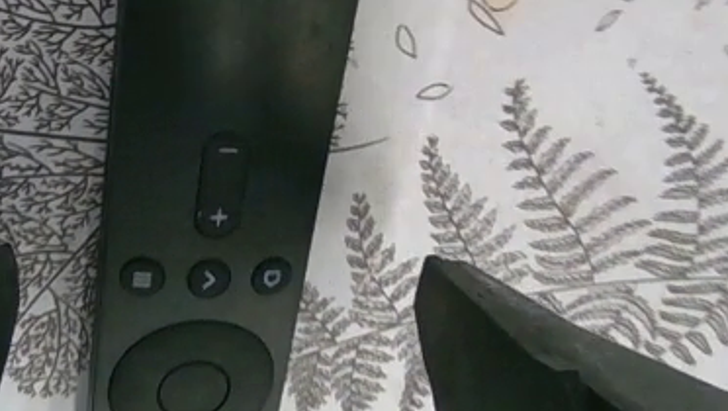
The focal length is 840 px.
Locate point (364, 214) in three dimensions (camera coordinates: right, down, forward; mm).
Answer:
(-1, 2, 171)

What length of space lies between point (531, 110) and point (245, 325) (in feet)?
0.231

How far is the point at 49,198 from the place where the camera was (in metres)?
0.145

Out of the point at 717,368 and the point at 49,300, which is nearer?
the point at 49,300

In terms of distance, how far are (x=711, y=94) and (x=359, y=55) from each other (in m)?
0.079

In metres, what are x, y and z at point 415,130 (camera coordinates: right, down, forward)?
(0.009, -0.015, 0.165)

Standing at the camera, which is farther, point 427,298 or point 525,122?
point 525,122

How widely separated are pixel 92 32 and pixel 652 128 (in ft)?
0.381

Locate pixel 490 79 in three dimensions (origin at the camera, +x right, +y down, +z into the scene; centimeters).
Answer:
(2.3, -2.4, 16.6)

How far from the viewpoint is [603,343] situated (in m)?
0.108

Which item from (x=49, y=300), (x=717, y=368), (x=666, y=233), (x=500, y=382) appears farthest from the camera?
(x=717, y=368)

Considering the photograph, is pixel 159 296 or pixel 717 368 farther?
pixel 717 368

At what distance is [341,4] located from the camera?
136mm

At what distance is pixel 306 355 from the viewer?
0.182 meters

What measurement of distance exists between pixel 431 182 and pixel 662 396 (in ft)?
0.280

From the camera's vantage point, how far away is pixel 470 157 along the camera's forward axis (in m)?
0.173

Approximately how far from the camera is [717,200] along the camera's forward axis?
0.202 metres

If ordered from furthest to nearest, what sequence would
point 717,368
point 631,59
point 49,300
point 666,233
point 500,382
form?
point 717,368, point 666,233, point 631,59, point 49,300, point 500,382

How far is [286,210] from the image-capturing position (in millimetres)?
149

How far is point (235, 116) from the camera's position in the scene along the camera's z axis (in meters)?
0.136

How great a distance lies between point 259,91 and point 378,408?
0.298 feet

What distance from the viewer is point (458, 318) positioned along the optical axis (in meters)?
0.129

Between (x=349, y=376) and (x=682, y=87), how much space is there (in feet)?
0.301
